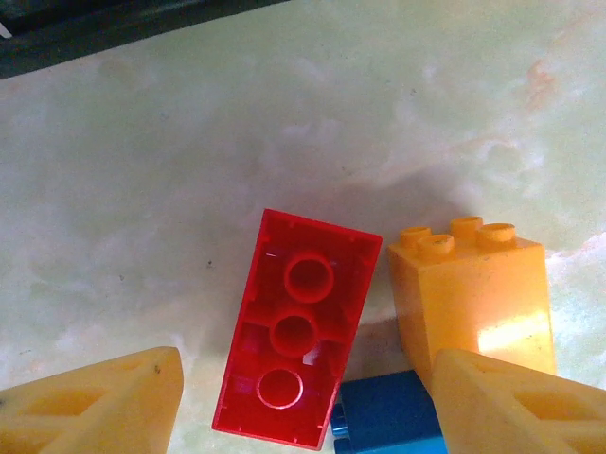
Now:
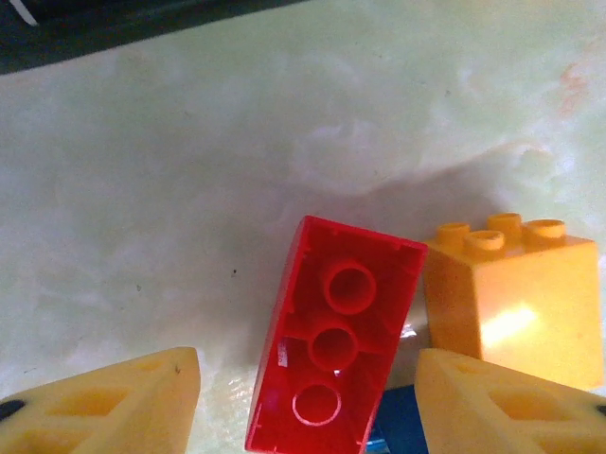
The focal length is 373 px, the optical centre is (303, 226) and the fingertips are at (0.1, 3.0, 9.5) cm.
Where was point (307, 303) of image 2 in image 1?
[268, 291]
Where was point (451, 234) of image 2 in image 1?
[412, 237]
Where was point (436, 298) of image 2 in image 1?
[399, 296]
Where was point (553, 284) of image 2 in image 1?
[501, 284]
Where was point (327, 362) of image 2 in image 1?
[288, 348]
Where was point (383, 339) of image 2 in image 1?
[343, 327]
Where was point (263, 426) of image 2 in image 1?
[229, 407]
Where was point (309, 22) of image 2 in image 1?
[277, 25]
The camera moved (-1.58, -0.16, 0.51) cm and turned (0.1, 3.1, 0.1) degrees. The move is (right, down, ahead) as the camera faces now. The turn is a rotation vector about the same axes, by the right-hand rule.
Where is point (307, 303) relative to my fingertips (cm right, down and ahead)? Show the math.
Same point in image 1: (268, 291)
Lens distortion: small
With the camera's turn undone = (268, 291) rotated by (-0.1, -3.1, -0.1) degrees = (248, 292)
Parallax in x = 248 − 307 = -59 px
Pixels from centre = 248 − 303 = -55 px
Depth = (focal length × move right − pixels from centre × move ahead) ÷ parallax = (373 × (-1.58) − (-55) × 0.51) ÷ (-59) = (-589.34 − (-28.05)) ÷ (-59) = -561.29 ÷ (-59) = 9.5 cm
Right of the camera = (x − centre x) × depth ÷ focal length = (307 − 303) × 9.5 ÷ 373 = 0.1 cm
Down from the camera = (y − centre y) × depth ÷ focal length = (303 − 226) × 9.5 ÷ 373 = 2.0 cm
Offset = (right, down, depth) − fingertips = (0.1, 2.0, 9.5) − (0.1, 3.0, 9.5) = (0.0, -1.0, 0.0) cm
Between the fingers? yes
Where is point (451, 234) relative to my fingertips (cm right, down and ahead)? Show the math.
Same point in image 1: (412, 237)
Lens distortion: small
With the camera's turn undone = (412, 237) rotated by (-0.1, -3.1, -0.1) degrees = (390, 237)
Parallax in x = 390 − 451 = -61 px
Pixels from centre = 390 − 303 = 87 px
Depth = (focal length × move right − pixels from centre × move ahead) ÷ parallax = (373 × (-1.58) − 87 × 0.51) ÷ (-61) = (-589.34 − 44.37) ÷ (-61) = -633.71 ÷ (-61) = 10.4 cm
Right of the camera = (x − centre x) × depth ÷ focal length = (451 − 303) × 10.4 ÷ 373 = 4.1 cm
Down from the camera = (y − centre y) × depth ÷ focal length = (234 − 226) × 10.4 ÷ 373 = 0.2 cm
Offset = (right, down, depth) − fingertips = (4.1, 0.2, 10.4) − (0.1, 3.0, 9.5) = (4.0, -2.8, 0.9) cm
Between the fingers? no
